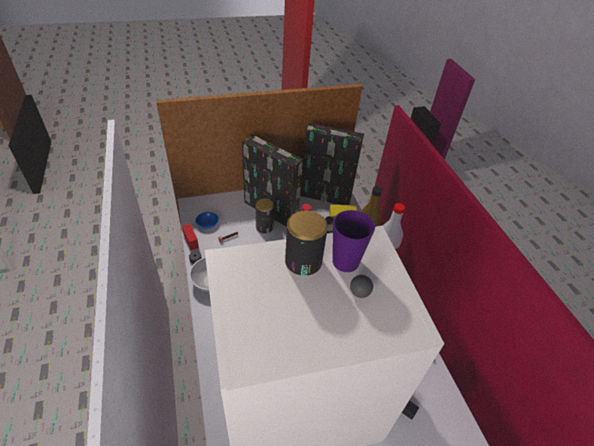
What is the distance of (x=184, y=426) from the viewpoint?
70.20 inches

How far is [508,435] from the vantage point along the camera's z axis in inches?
49.95

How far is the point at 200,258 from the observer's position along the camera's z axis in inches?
56.48

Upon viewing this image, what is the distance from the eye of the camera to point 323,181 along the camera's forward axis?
1.625 metres

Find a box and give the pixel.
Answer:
(330, 163)

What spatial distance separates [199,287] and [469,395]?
98.6cm

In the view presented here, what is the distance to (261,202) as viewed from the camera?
4.889 feet

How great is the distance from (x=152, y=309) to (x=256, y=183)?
0.614 metres

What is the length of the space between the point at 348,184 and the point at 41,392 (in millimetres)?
1608

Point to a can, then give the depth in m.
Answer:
(264, 215), 1.479 m

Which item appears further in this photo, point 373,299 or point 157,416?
point 157,416

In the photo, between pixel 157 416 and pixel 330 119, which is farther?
pixel 330 119

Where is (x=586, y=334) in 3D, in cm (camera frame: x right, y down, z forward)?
(66.2, 25.6, 96.2)

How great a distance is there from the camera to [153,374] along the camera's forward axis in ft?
4.478

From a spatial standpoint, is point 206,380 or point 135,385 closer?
point 135,385

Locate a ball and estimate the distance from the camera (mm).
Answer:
(361, 286), 753 mm

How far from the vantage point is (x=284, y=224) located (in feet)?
5.191

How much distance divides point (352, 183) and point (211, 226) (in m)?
0.555

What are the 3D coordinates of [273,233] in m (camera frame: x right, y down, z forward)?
(-0.086, 0.040, 1.553)

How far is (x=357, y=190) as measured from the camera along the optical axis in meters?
2.932

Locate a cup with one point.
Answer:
(349,248)
